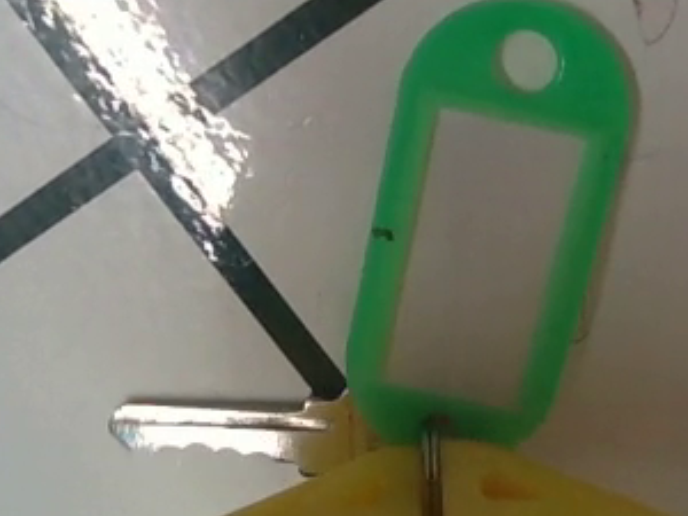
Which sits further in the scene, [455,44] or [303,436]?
[303,436]

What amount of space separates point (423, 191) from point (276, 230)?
0.052 feet

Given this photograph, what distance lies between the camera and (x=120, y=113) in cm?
9.2

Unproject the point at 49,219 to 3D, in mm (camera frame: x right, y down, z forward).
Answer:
(-31, -4, 97)

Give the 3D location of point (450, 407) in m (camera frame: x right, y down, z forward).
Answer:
(0.012, 0.016, 0.100)

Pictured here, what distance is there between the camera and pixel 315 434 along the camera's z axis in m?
0.104

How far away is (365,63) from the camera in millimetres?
86

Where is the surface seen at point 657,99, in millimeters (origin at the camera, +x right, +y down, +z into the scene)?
(30, -15, 84)

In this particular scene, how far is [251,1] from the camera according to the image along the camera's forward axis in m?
0.085

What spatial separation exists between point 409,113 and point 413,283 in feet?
0.060

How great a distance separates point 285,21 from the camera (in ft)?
0.281

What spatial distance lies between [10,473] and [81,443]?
1.0 cm

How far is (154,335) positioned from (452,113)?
4.1cm

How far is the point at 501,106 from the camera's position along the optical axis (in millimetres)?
86

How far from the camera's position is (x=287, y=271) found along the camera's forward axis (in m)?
0.096

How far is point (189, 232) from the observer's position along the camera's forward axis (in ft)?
0.315

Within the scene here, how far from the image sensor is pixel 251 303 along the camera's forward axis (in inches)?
3.88

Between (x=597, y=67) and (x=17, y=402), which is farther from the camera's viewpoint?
(x=17, y=402)
